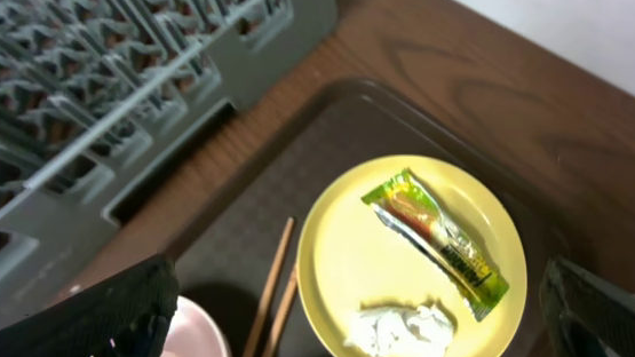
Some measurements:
The move from the small white scrap located at column 393, row 332 to the plate located at column 362, row 268 in camera left/right, up/down and forward/back is 0.023 meters left, 0.039 meters up and 0.032 meters forward.
From the jaws, the wrapper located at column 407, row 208 is off to the right as seen in the photo.
Vertical direction in the photo, the plate located at column 362, row 268 to the wrapper: up.
